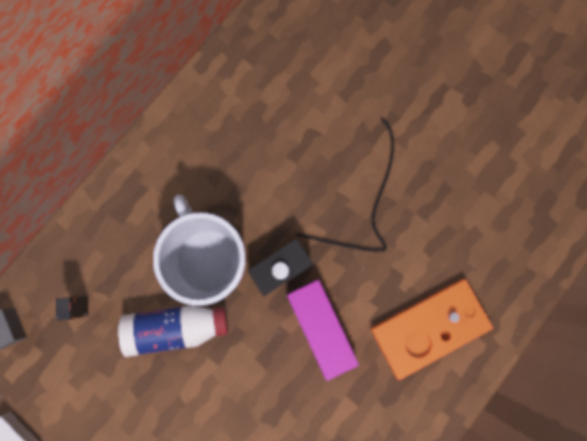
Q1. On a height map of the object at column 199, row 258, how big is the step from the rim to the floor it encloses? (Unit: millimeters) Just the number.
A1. 88

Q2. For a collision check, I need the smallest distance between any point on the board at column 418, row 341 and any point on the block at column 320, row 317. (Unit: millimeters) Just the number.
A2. 32

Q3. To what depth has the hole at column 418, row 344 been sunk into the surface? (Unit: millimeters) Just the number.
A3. 8

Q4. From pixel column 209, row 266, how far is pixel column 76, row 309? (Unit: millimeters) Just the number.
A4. 153

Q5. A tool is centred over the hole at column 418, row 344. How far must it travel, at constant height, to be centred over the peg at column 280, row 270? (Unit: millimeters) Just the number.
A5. 175

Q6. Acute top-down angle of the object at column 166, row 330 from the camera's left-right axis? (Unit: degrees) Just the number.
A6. 9

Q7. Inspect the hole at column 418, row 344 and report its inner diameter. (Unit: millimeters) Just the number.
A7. 31

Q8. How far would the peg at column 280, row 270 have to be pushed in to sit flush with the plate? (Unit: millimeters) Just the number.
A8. 8

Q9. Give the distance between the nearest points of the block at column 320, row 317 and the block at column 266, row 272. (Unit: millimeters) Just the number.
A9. 13

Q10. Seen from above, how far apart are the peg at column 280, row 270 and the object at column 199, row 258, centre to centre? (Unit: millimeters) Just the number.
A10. 85

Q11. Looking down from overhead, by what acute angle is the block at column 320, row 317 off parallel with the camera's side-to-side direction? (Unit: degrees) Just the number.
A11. 65

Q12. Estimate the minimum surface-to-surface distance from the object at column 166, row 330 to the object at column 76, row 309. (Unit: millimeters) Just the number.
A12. 44

